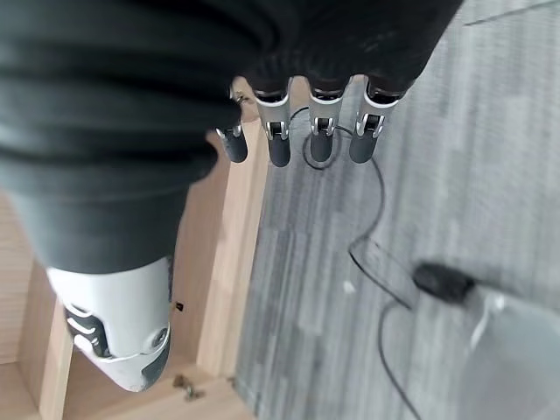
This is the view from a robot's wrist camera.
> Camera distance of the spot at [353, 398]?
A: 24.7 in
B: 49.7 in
A
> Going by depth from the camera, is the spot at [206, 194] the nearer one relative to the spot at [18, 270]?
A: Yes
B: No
B
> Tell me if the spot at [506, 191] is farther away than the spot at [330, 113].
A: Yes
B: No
A
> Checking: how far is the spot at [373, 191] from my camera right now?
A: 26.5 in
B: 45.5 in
A
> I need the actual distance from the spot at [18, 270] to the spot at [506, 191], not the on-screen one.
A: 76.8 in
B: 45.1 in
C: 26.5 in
B
